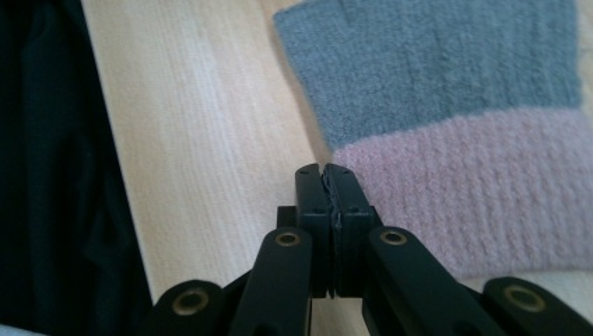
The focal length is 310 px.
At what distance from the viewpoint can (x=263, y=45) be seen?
0.134m

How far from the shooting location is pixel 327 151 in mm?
121

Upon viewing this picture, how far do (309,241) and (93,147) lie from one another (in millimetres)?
132

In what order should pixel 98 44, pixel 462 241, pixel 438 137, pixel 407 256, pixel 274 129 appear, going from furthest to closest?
pixel 98 44
pixel 274 129
pixel 438 137
pixel 462 241
pixel 407 256

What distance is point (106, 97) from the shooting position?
143 mm

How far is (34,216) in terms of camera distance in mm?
138

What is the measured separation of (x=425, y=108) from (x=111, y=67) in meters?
0.143

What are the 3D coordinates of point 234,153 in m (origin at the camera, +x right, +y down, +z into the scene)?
(-0.026, -0.006, 0.128)

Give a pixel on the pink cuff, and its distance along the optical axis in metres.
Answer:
[474, 189], 0.086 metres

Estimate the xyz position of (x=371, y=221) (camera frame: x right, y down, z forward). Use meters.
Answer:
(0.018, 0.013, 0.072)

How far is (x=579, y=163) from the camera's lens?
8.3cm

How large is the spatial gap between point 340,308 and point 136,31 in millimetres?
154

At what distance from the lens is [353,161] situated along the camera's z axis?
95mm

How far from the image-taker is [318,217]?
0.073 meters

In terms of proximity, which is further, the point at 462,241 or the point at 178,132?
the point at 178,132

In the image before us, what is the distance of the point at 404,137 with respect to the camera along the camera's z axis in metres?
0.106

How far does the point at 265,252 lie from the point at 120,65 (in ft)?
0.428

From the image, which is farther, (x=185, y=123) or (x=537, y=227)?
(x=185, y=123)
